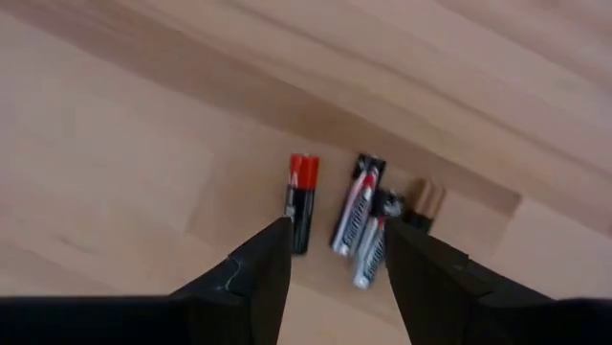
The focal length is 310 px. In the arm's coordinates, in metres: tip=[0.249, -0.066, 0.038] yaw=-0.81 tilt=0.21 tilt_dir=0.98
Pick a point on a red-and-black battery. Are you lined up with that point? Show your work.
Red-and-black battery: pixel (300, 199)
Where the gripper would land: (333, 196)
Error right in the image ≈ -0.016 m
Error up in the image ≈ 0.000 m
Image right, in the arm's axes = (cos(yaw), sin(yaw)) = (cos(-0.81), sin(-0.81)) = (0.689, -0.724)
Image up, in the arm's axes = (-sin(yaw), cos(yaw)) = (0.724, 0.689)
Move = error right × image right + error up × image up = -0.016 × (0.689, -0.724) + 0.000 × (0.724, 0.689) = (-0.011, 0.012) m
New position = tip + move = (0.249, -0.066) + (-0.011, 0.012) = (0.238, -0.054) m
Length of the move = √((-0.011)² + 0.012²) = 0.016 m
Lined up (within 0.02 m)? 0.016 < 0.02, so yes
